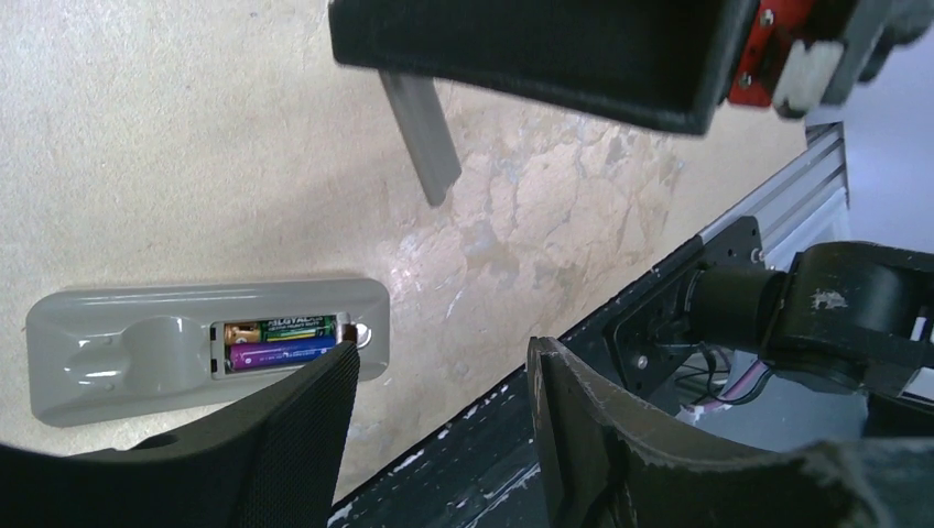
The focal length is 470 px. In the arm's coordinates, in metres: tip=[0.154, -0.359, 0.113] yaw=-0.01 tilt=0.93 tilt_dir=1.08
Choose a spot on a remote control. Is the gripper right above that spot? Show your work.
Remote control: pixel (122, 352)
Where the gripper would land: (361, 312)
Offset right in the image ≈ -0.089 m
Offset up in the image ≈ -0.009 m
Image right, in the arm's axes = (cos(yaw), sin(yaw)) = (cos(-0.01), sin(-0.01)) = (1.000, -0.010)
Image up, in the arm's axes = (-sin(yaw), cos(yaw)) = (0.010, 1.000)
Move = offset right * image right + offset up * image up = -0.089 * (1.000, -0.010) + (-0.009) * (0.010, 1.000) = (-0.089, -0.008) m
Target = tip + move = (0.154, -0.359) + (-0.089, -0.008) = (0.065, -0.367) m
Length of the move = sqrt((-0.089)^2 + (-0.008)^2) = 0.089 m
Lined up (within 0.02 m)? 0.089 >= 0.02, so no
